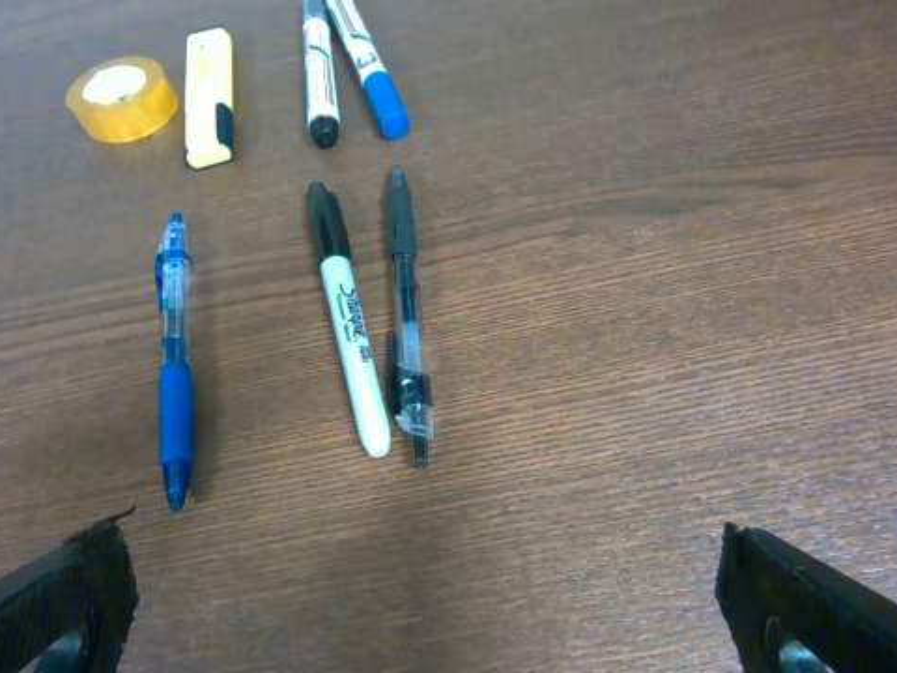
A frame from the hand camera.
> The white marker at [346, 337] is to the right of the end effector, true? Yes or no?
No
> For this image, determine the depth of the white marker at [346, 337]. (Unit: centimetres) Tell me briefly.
Close to 23 centimeters.
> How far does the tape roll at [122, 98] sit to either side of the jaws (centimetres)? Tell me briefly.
Roughly 17 centimeters to the left.
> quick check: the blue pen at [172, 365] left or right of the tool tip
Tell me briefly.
Left, that's it.
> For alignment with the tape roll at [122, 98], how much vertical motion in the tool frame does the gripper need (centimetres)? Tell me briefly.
Target offset 5 centimeters up.
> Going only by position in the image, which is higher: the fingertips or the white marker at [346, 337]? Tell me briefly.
In the image, the white marker at [346, 337] appears higher than the fingertips.
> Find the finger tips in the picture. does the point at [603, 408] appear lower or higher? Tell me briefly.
In the picture, the point at [603, 408] appears higher than the finger tips.
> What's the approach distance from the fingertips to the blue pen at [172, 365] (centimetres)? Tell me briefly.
About 13 centimeters, forward only.
